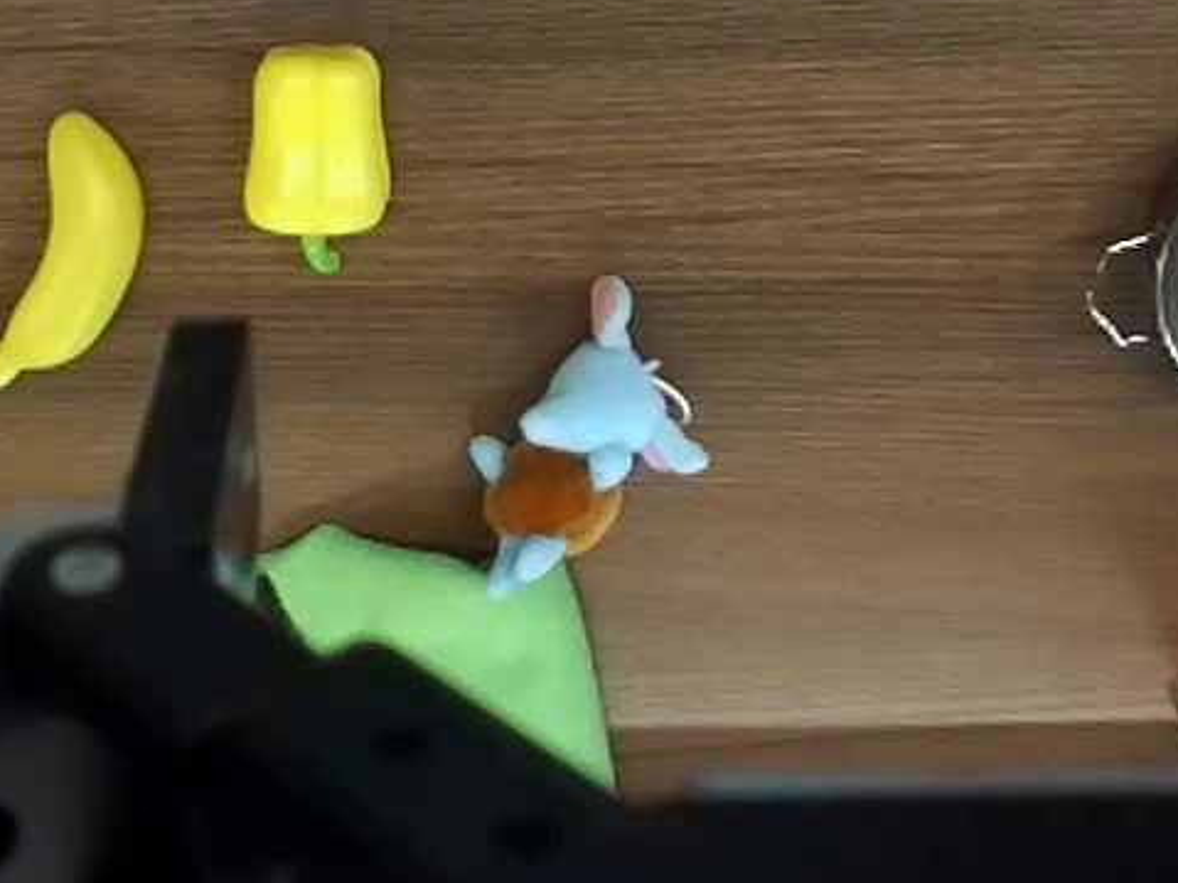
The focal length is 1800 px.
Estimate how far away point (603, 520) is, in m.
0.593
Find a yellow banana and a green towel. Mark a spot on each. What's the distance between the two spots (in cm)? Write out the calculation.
Yellow banana: at (92, 234), depth ~ 57.0 cm
Green towel: at (365, 591), depth ~ 61.9 cm
Difference across the image ~ 15.0 cm
Depth difference = 61.9 - 57.0 = 4.9 cm
Total distance = sqrt(difference across the image**2 + depth difference**2) = sqrt(15.0**2 + 4.9**2) = 15.8 cm
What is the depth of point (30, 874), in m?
0.111
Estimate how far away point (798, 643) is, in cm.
65.9
